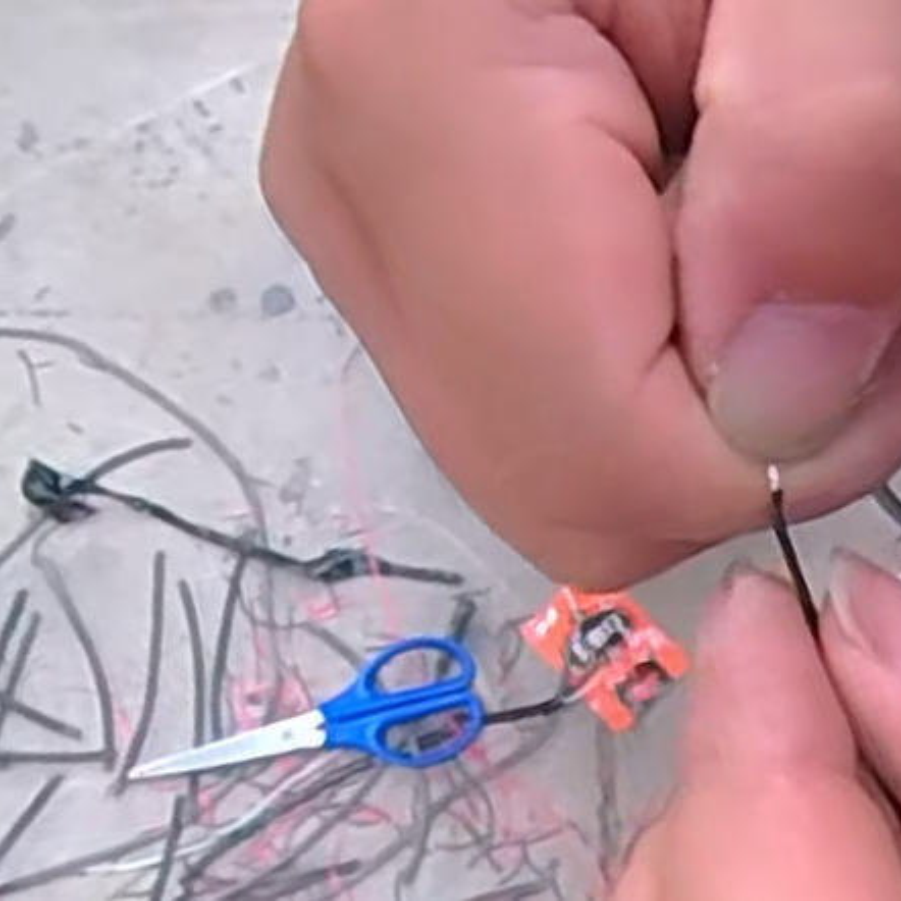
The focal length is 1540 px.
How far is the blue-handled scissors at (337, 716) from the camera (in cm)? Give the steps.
Edge pixels: (139, 780), (441, 635)
True span parallel to the image plane ~ 15.8 cm
Apparent span = sqrt((441 - 139)**2 + (780 - 635)**2) = 335 px
Distance from the camera = focal length * true span / apparent span = 1540 * 15.8 / 335 = 72.6 cm
